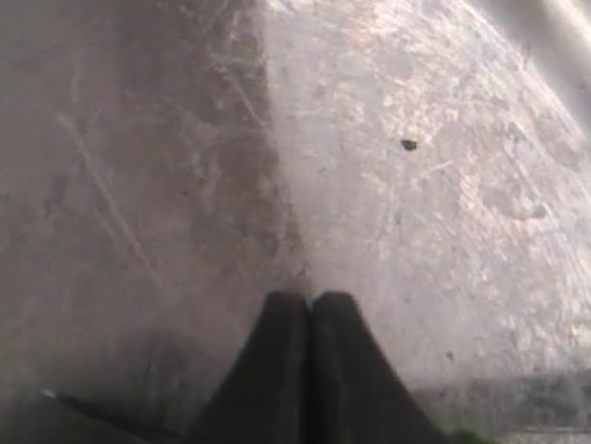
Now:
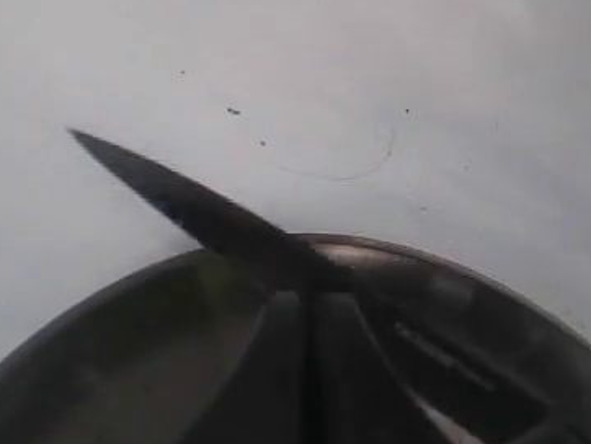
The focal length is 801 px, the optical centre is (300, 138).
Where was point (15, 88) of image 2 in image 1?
out of view
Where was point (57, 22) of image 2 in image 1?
out of view
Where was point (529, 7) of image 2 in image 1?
out of view
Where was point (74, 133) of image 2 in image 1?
out of view
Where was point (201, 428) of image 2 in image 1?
on the gripper
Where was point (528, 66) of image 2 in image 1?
out of view
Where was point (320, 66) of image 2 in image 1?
out of view
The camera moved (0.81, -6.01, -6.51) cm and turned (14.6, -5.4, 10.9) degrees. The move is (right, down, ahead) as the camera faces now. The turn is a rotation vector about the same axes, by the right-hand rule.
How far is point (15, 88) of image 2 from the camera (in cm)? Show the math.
In image 1: out of view, so can't triangulate
Depth ≈ 25.8 cm
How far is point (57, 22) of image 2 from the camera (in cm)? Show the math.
In image 1: out of view, so can't triangulate
Depth ≈ 28.2 cm
